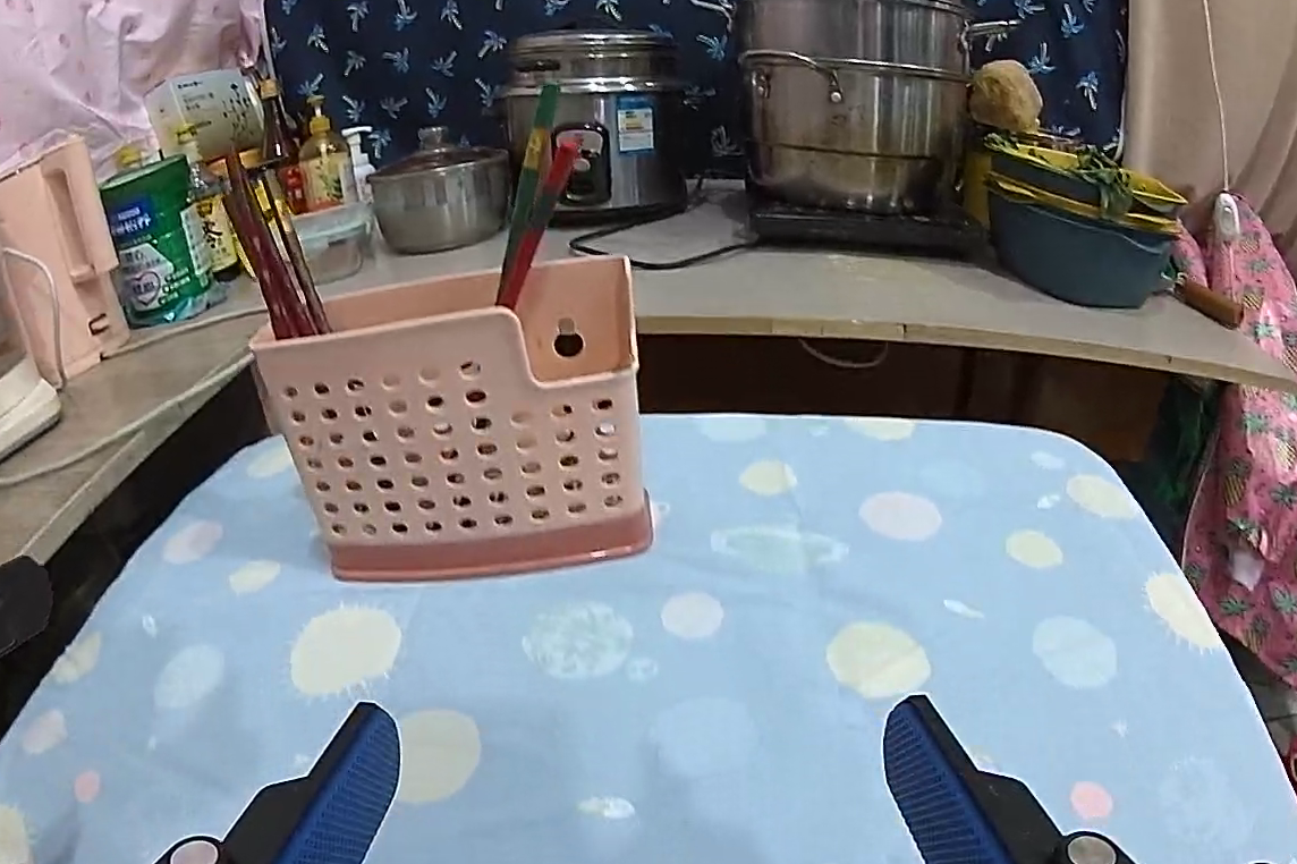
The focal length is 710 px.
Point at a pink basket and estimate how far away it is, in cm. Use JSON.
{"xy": [465, 438], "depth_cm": 32.2}
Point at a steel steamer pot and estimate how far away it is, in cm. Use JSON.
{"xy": [855, 33], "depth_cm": 56.3}
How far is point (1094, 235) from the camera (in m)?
0.542
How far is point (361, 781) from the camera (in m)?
0.097
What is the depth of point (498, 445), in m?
0.327
